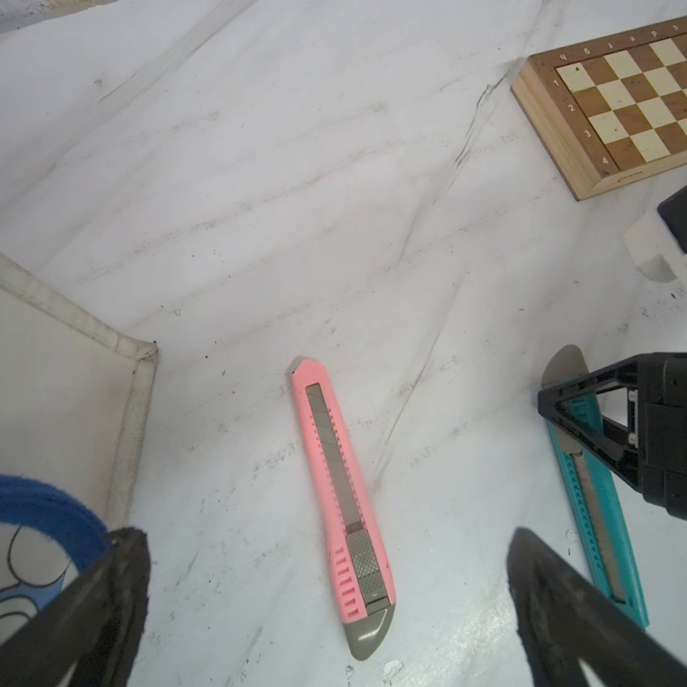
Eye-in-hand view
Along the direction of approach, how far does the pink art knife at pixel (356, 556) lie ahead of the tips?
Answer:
81 mm
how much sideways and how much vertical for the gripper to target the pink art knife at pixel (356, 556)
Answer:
15 mm right, 119 mm down
